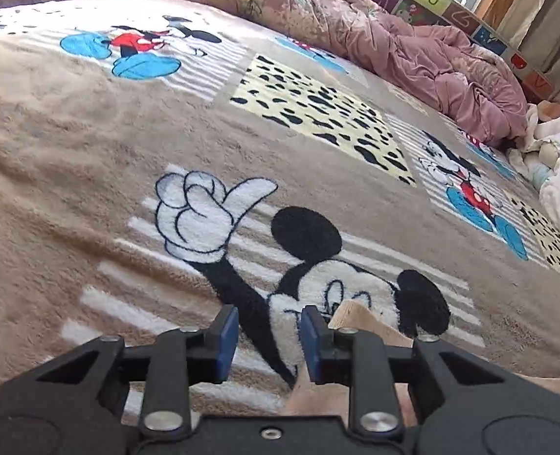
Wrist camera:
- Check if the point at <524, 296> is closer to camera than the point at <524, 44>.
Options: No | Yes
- Yes
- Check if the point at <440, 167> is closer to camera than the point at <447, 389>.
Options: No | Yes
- No
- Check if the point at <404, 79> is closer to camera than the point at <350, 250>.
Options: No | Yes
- No
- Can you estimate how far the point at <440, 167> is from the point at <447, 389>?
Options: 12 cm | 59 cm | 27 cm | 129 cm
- 59 cm
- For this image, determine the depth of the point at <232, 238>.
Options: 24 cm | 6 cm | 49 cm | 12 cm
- 24 cm
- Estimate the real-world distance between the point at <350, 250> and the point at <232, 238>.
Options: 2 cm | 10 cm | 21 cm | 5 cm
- 10 cm
